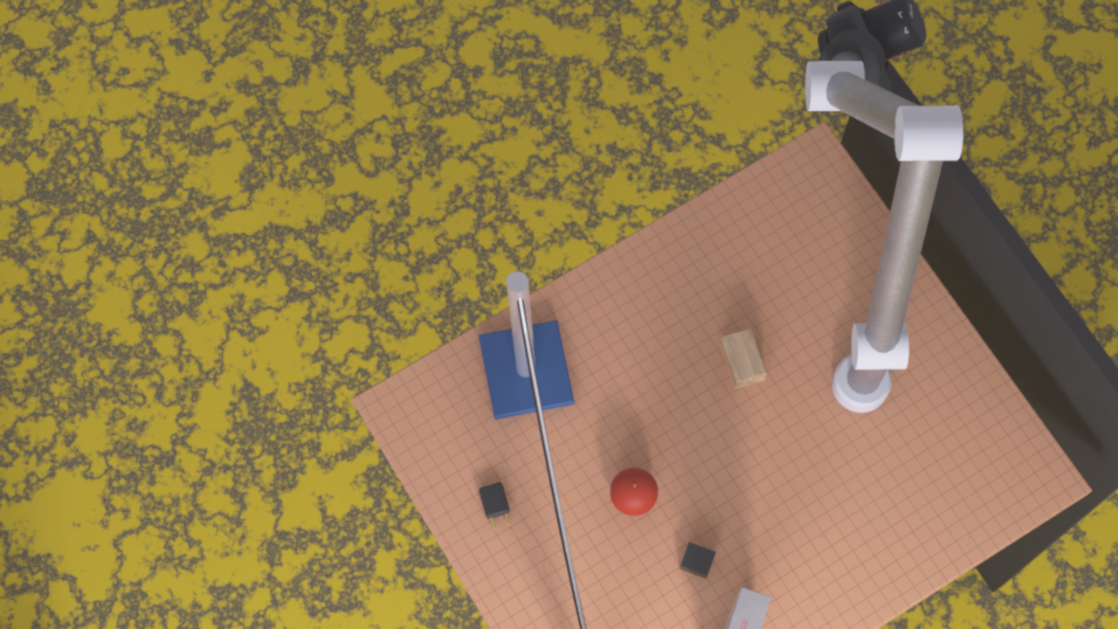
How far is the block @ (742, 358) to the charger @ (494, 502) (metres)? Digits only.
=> 0.37
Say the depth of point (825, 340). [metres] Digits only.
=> 2.50
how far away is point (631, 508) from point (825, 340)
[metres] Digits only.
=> 0.35
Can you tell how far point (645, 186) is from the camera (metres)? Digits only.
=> 3.53
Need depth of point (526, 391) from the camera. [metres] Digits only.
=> 2.46
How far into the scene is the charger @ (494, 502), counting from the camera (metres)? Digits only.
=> 2.42
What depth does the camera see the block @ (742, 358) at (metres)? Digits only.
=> 2.45
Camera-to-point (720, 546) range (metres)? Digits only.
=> 2.41
